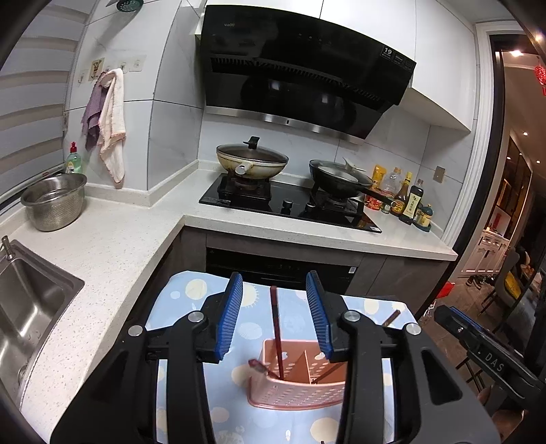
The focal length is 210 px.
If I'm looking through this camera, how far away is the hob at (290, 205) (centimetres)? 81.4
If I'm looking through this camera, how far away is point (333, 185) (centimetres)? 87.7
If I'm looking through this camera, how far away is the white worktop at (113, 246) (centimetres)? 41.2
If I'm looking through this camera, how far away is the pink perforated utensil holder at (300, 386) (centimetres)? 18.4
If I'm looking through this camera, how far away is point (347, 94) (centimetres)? 81.4
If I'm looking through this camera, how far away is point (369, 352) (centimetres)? 5.6
